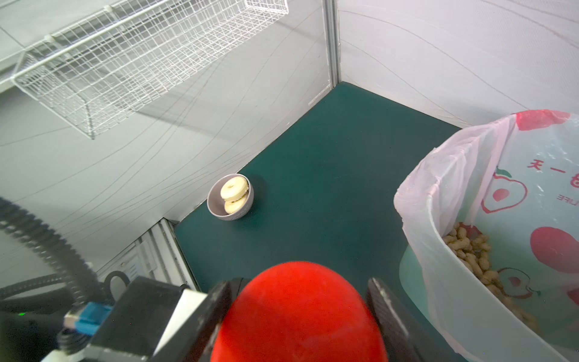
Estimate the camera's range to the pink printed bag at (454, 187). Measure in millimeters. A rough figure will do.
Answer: 220 millimeters.
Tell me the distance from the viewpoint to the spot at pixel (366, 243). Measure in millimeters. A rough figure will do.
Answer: 438 millimeters.
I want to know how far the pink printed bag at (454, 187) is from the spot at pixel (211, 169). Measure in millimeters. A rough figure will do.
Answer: Just about 592 millimeters.
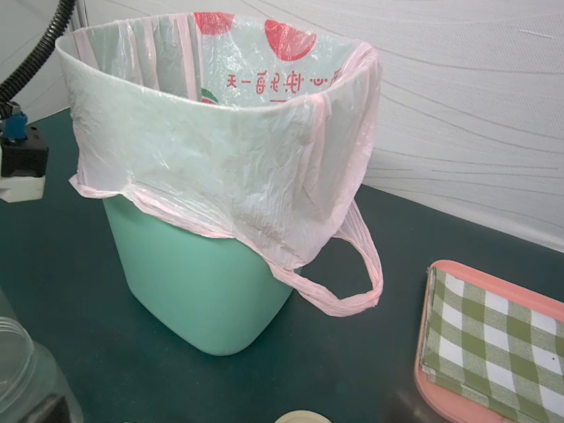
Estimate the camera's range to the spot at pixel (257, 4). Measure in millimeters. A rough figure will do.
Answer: 588 millimeters.
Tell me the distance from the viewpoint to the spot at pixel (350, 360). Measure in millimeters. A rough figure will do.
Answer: 369 millimeters.
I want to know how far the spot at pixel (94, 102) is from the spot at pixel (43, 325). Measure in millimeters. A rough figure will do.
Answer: Just about 270 millimeters.
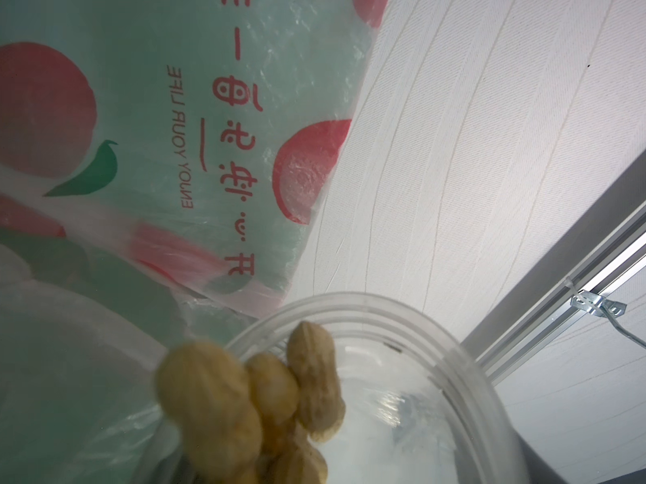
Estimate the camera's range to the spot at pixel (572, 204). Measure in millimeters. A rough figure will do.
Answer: 315 millimeters.
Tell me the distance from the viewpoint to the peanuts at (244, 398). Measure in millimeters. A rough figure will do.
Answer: 62 millimeters.
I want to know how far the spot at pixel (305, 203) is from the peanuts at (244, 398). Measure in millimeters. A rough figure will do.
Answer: Just about 105 millimeters.
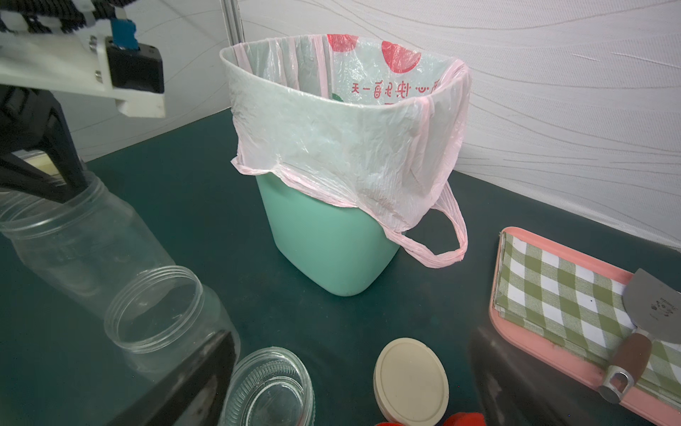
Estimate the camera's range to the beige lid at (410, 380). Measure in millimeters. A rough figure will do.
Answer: 265 millimeters.
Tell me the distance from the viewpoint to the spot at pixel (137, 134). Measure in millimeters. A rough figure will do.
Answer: 619 millimeters.
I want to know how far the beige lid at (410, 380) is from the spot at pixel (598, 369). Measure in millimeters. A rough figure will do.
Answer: Just about 243 millimeters.
